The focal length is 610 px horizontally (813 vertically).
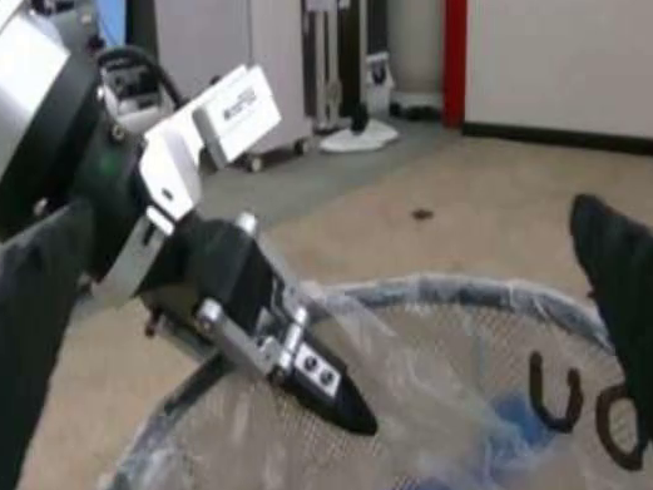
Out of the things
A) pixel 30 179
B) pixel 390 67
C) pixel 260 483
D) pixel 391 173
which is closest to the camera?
pixel 30 179

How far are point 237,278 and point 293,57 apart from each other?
2.134 m

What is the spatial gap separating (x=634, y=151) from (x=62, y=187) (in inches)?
87.11

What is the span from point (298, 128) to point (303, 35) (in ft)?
0.953

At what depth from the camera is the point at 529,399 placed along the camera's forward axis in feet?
0.948

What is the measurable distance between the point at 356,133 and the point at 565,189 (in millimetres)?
998

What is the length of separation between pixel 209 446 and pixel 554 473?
0.157 meters

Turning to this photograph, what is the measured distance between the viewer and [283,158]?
2.391 meters

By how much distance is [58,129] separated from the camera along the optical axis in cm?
21.3

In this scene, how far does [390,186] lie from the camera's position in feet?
6.571

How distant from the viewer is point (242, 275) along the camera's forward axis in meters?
0.234

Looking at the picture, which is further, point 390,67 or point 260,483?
point 390,67

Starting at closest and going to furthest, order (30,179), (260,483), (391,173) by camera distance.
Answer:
(30,179)
(260,483)
(391,173)

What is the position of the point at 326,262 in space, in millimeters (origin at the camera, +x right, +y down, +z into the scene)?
(-2, 29, 1468)

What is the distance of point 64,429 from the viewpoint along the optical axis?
0.943 meters

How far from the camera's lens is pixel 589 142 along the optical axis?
2197mm

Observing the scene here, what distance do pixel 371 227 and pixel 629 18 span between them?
1074 mm

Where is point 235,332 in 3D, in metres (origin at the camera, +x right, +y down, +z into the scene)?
(-0.036, 0.025, 0.235)

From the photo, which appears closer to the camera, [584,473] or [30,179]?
[30,179]

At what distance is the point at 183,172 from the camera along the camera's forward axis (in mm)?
245

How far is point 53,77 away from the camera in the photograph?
217mm

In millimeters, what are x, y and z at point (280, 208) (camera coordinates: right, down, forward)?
(-145, -87, 1875)

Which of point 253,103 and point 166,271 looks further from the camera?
point 253,103
